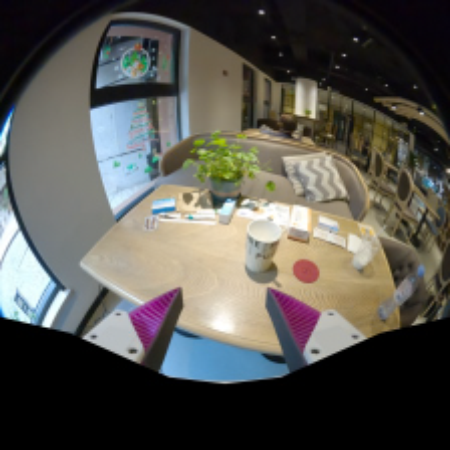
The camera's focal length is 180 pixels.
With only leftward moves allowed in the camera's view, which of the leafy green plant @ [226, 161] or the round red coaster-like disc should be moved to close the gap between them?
the round red coaster-like disc
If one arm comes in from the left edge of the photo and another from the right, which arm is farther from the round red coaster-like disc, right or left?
left
